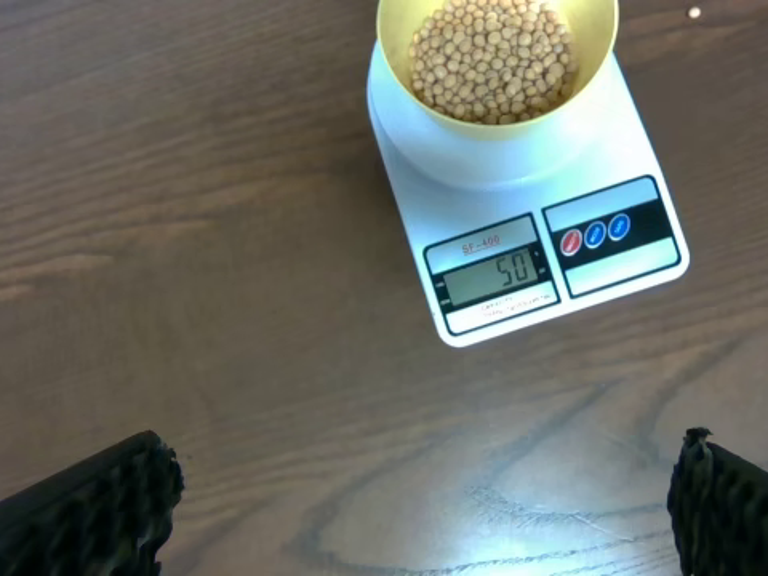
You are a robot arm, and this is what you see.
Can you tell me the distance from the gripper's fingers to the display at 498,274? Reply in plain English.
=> Right now, the display at 498,274 is 217 mm from the gripper tips.
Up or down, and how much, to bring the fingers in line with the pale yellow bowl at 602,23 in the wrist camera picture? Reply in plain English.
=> In the end effector frame, the vertical misalignment between the approach axis and the pale yellow bowl at 602,23 is 78 mm up.
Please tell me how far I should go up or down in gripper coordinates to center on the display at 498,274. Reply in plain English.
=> For the arm to point straight at the display at 498,274, its up/down shift in the gripper frame is 54 mm down.
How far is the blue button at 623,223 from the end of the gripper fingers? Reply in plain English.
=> Distance from the claw tips to the blue button at 623,223 is estimated at 245 mm.
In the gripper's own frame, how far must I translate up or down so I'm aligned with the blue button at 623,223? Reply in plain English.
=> For the arm to point straight at the blue button at 623,223, its up/down shift in the tool frame is 26 mm down.
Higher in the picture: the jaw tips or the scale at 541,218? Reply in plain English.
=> The scale at 541,218 is higher in the picture.
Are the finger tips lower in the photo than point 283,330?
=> Yes.
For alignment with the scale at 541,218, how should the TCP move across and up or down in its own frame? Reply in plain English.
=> Aligning the claw with the scale at 541,218 in the gripper's frame takes 66 mm right and 24 mm down.
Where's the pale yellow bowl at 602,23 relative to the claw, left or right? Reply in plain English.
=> In this image, the pale yellow bowl at 602,23 sits on the gripper's right.
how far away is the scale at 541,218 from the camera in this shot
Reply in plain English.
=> The z-distance from the camera to the scale at 541,218 is 303 mm.
